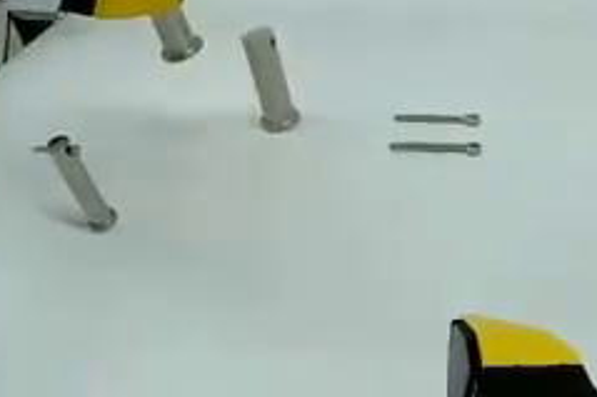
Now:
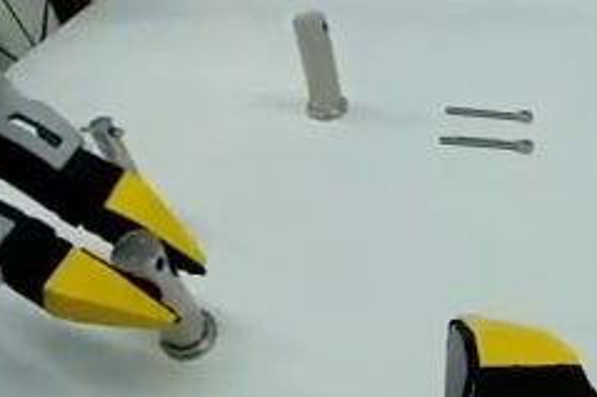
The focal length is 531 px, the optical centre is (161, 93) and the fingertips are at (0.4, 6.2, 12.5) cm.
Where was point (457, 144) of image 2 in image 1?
[405, 149]
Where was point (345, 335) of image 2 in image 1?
[302, 339]
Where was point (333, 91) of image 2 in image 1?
[284, 103]
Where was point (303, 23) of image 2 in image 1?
[252, 39]
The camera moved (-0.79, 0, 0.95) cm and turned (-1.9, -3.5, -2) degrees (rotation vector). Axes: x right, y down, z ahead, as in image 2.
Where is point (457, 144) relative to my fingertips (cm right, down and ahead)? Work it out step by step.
In image 1: (405, 149)
Lens distortion: too large to triangulate
Depth by eye: about 25.4 cm
Right of the camera: about 16.0 cm
Down from the camera: about 2.7 cm
From the fingertips = (right, down, depth) - fingertips = (16.0, 2.7, 25.4) - (0.4, 6.2, 12.5) = (15.6, -3.5, 12.9) cm
Would the fingertips close on that exact spot? no
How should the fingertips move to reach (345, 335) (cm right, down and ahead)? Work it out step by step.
In image 1: (302, 339)
Lens distortion: too large to triangulate
Depth by eye: about 19.1 cm
Right of the camera: about 7.5 cm
Down from the camera: about 9.9 cm
From the fingertips = (right, down, depth) - fingertips = (7.5, 9.9, 19.1) - (0.4, 6.2, 12.5) = (7.1, 3.7, 6.6) cm
Would the fingertips close on that exact spot? no
